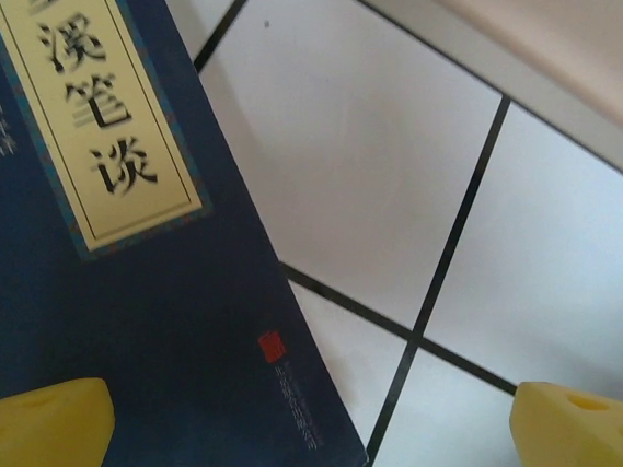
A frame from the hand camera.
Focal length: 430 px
Depth-wise, of the point at 471,451 and the navy book at 124,263, the nearer is the navy book at 124,263.
Of the two, the point at 202,333 and the point at 589,162, the one nearest the camera is the point at 202,333.
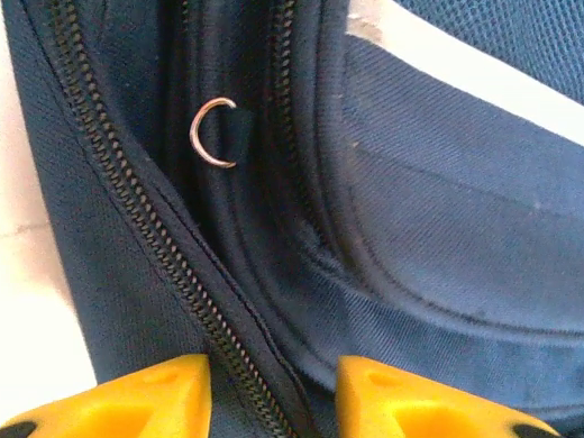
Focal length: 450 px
Depth-wise, of the point at 128,5 and the point at 6,355, the nearer is the point at 128,5.
